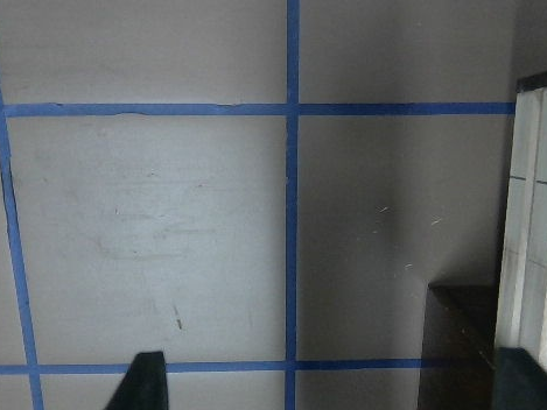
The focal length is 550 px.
### Depth reading at pixel 180,408?
51.3 centimeters

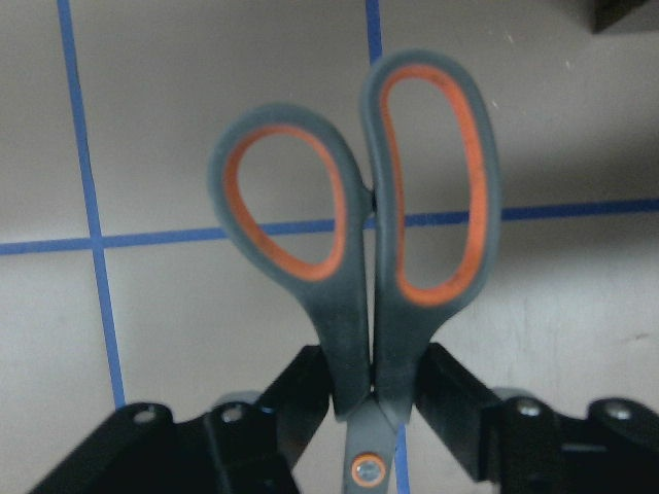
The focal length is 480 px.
### Depth reading at pixel 493,230?
14.1 centimeters

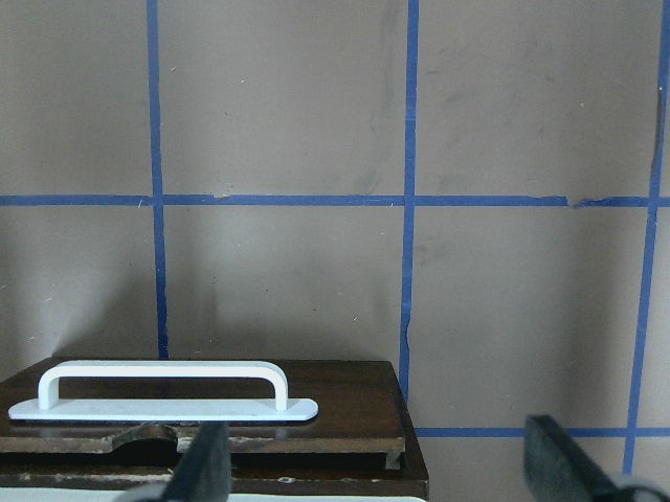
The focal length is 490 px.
### Depth reading at pixel 139,465?
32.2 centimeters

